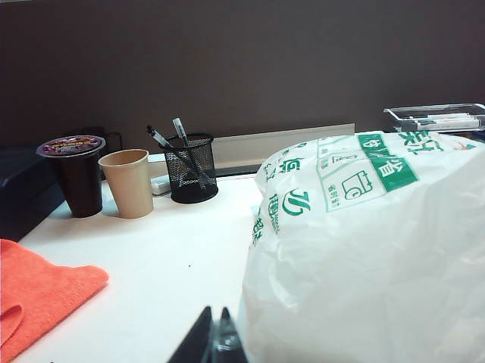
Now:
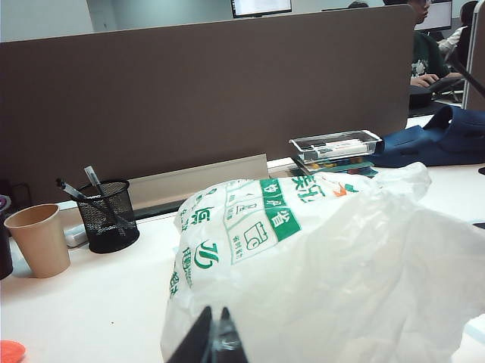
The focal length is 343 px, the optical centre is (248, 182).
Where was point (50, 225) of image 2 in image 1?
[138, 169]
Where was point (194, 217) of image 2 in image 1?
[282, 167]
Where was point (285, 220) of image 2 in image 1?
[397, 169]
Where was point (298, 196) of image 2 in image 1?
[408, 150]
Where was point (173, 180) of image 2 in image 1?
[254, 143]
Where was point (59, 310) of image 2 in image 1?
[141, 248]
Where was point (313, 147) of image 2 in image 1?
[412, 118]
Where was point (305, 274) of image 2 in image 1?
[418, 232]
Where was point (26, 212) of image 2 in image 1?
[118, 155]
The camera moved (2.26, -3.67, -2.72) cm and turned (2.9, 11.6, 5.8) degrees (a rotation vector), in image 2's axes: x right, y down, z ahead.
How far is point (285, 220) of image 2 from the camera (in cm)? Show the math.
Same point in image 1: (397, 169)
Lens distortion: small
Without the rotation = (397, 169) rotated by (-2.9, -11.6, -5.8) degrees = (319, 176)
Parallax in y = 176 - 220 = -44 px
Pixels from centre = 176 - 182 = -6 px
Depth = (focal length * move down - pixels from centre * move ahead) / parallax = (343 * (-3.67) - (-6) * (-2.72)) / (-44) = (-1258.81 - 16.32) / (-44) = -1275.13 / (-44) = 29.0 cm
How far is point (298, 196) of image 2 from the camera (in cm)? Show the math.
Same point in image 1: (408, 150)
Lens distortion: small
Without the rotation = (408, 150) rotated by (-2.9, -11.6, -5.8) degrees = (327, 158)
Parallax in y = 158 - 196 = -38 px
Pixels from centre = 158 - 182 = -24 px
Depth = (focal length * move down - pixels from centre * move ahead) / parallax = (343 * (-3.67) - (-24) * (-2.72)) / (-38) = (-1258.81 - 65.28) / (-38) = -1324.09 / (-38) = 34.8 cm
